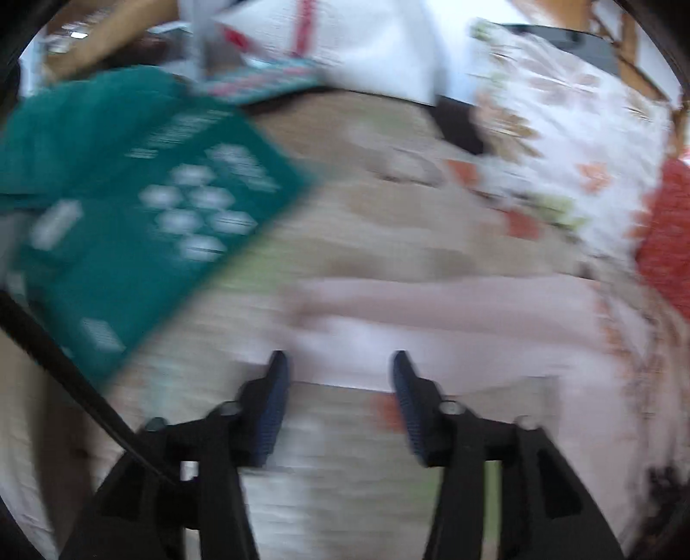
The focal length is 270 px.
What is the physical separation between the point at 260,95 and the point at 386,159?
23.4 cm

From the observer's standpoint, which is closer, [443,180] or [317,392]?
[317,392]

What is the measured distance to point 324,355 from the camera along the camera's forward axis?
19.6 cm

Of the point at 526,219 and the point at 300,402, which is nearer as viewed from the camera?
the point at 300,402

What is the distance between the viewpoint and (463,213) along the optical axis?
32.9 centimetres

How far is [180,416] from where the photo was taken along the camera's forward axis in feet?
0.500

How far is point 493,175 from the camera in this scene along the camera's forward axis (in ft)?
1.189

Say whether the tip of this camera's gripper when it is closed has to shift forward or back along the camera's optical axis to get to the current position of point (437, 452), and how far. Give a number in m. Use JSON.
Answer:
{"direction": "back", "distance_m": 0.066}

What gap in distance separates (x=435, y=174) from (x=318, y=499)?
1.442 ft

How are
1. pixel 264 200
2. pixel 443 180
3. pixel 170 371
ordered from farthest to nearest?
pixel 443 180
pixel 264 200
pixel 170 371

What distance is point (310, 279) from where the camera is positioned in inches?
9.26

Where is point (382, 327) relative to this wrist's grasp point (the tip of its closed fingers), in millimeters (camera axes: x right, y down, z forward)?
(35, -2, 87)

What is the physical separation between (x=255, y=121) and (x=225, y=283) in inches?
9.92

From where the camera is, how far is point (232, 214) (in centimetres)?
23.3

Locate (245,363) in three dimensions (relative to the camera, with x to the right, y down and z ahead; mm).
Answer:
(-72, 56, 183)

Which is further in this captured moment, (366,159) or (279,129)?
(366,159)

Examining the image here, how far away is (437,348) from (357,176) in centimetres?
25.4

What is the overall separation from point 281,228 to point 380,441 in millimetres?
219

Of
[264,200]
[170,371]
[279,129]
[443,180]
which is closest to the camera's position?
[170,371]

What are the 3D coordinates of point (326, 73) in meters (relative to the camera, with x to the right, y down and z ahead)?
(-0.027, -0.403, 0.376)

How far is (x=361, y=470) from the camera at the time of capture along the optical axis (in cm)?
14.8

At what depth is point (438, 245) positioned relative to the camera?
0.287 meters

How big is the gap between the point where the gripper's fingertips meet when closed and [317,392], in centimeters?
6.5

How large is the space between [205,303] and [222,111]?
9.49 inches

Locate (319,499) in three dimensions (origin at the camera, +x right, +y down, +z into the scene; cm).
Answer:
(-1.5, 14.2, 13.4)

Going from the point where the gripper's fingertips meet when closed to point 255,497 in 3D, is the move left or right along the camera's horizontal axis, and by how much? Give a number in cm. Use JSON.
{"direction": "left", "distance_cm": 5.7}

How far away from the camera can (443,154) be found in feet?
1.413
